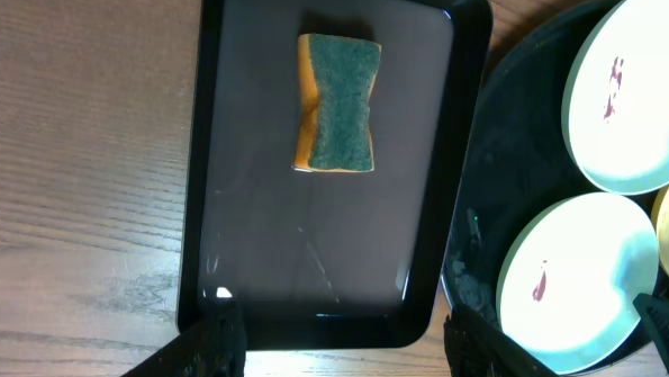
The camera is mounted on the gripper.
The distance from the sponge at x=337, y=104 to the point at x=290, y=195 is 7.9cm.
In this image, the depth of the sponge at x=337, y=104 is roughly 24.8cm.
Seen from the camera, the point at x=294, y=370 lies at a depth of 31.3cm.
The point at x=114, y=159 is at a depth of 25.1cm.
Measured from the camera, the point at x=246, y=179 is 27.0cm away.
